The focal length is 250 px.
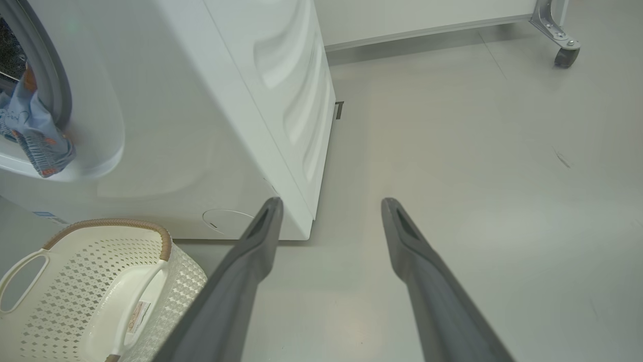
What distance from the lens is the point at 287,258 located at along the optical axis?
1.477 ft

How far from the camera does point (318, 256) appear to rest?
0.442m

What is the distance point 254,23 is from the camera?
0.296m

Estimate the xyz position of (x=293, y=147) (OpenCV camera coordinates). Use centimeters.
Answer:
(-4.4, -5.1, 38.9)

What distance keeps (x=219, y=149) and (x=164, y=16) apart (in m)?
0.129

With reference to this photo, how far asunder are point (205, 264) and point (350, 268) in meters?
0.281

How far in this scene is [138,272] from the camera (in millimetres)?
498

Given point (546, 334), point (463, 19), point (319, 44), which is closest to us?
point (546, 334)

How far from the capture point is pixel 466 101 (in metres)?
0.633

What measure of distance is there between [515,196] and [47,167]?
711mm

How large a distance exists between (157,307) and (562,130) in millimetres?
782

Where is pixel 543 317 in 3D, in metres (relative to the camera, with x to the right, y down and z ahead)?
(0.296, 0.181, 0.308)

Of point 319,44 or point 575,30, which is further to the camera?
point 575,30

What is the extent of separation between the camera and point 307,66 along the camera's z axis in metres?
0.486

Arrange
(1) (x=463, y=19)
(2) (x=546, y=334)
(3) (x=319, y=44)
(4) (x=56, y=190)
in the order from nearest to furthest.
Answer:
(2) (x=546, y=334), (4) (x=56, y=190), (3) (x=319, y=44), (1) (x=463, y=19)

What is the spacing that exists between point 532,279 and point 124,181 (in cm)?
60.2

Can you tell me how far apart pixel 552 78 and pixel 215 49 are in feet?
2.574

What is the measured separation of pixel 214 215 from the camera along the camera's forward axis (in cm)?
40.1

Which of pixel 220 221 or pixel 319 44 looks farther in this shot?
pixel 319 44

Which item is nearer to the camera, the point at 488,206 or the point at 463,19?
the point at 488,206

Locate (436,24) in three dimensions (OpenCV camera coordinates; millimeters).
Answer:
(329, -449, 745)

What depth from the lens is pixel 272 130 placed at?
325 millimetres

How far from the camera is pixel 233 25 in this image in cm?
25.5
